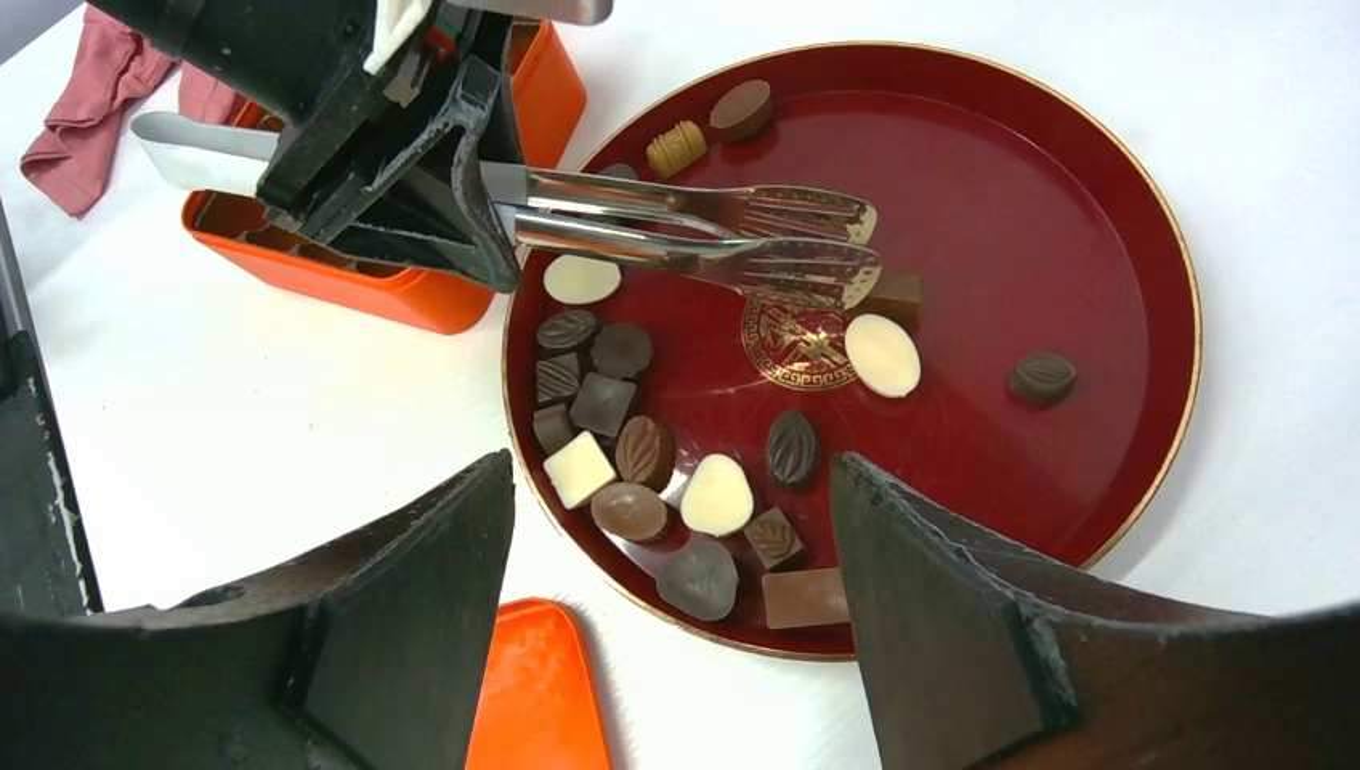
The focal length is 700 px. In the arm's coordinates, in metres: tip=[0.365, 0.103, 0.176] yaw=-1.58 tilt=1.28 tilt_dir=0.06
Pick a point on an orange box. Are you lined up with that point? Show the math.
Orange box: at (432, 300)
Where the gripper would land, going straight down: (756, 562)
Gap right in the image ~ -0.160 m
Gap up in the image ~ 0.136 m
Image right, in the arm's axes = (cos(yaw), sin(yaw)) = (cos(-1.58), sin(-1.58)) = (-0.009, -1.000)
Image up, in the arm's axes = (-sin(yaw), cos(yaw)) = (1.000, -0.009)
Move = gap right * image right + gap up * image up = -0.160 * (-0.009, -1.000) + 0.136 * (1.000, -0.009) = (0.137, 0.159) m
Target = tip + move = (0.365, 0.103) + (0.137, 0.159) = (0.502, 0.262) m
Distance to move = sqrt(0.137**2 + 0.159**2) = 0.210 m
Lined up (within 0.02 m)? 0.210 >= 0.02, so no
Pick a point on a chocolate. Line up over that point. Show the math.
Chocolate: at (696, 578)
Where the gripper would land, going straight down: (756, 562)
Gap right in the image ~ -0.025 m
Gap up in the image ~ -0.006 m
Image right, in the arm's axes = (cos(yaw), sin(yaw)) = (cos(-1.58), sin(-1.58)) = (-0.009, -1.000)
Image up, in the arm's axes = (-sin(yaw), cos(yaw)) = (1.000, -0.009)
Move = gap right * image right + gap up * image up = -0.025 * (-0.009, -1.000) + (-0.006) * (1.000, -0.009) = (-0.006, 0.025) m
Target = tip + move = (0.365, 0.103) + (-0.006, 0.025) = (0.359, 0.128) m
Distance to move = sqrt((-0.006)**2 + 0.025**2) = 0.026 m
Lined up to begin with (within 0.02 m)? 0.026 >= 0.02, so no
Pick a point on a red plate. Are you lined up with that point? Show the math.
Red plate: at (1027, 220)
Where the gripper would land, going straight down: (756, 562)
Gap right in the image ~ 0.133 m
Gap up in the image ~ 0.152 m
Image right, in the arm's axes = (cos(yaw), sin(yaw)) = (cos(-1.58), sin(-1.58)) = (-0.009, -1.000)
Image up, in the arm's axes = (-sin(yaw), cos(yaw)) = (1.000, -0.009)
Move = gap right * image right + gap up * image up = 0.133 * (-0.009, -1.000) + 0.152 * (1.000, -0.009) = (0.151, -0.134) m
Target = tip + move = (0.365, 0.103) + (0.151, -0.134) = (0.516, -0.031) m
Distance to move = sqrt(0.151**2 + (-0.134)**2) = 0.202 m
Lined up (within 0.02 m)? 0.202 >= 0.02, so no
